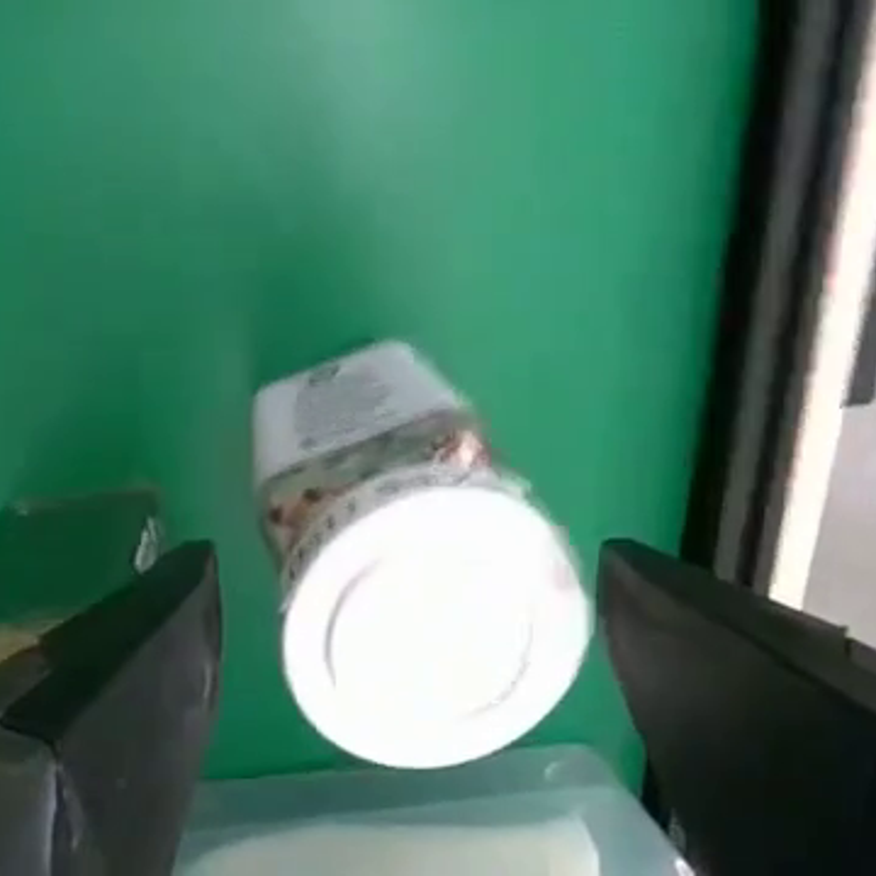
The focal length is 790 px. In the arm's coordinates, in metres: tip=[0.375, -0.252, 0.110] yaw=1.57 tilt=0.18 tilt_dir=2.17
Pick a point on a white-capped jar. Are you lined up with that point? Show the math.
White-capped jar: pixel (422, 585)
Going straight down, the gripper lands at: (425, 577)
Offset right in the picture ≈ -0.002 m
Offset up in the picture ≈ 0.001 m
Picture right, in the arm's axes = (cos(yaw), sin(yaw)) = (cos(1.57), sin(1.57)) = (0.001, 1.000)
Picture up, in the arm's axes = (-sin(yaw), cos(yaw)) = (-1.000, 0.001)
Move = offset right × picture right + offset up × picture up = -0.002 × (0.001, 1.000) + 0.001 × (-1.000, 0.001) = (-0.001, -0.002) m
Target = tip + move = (0.375, -0.252) + (-0.001, -0.002) = (0.374, -0.254) m
Length of the move = √((-0.001)² + (-0.002)²) = 0.002 m
Lined up (within 0.02 m)? 0.002 < 0.02, so yes
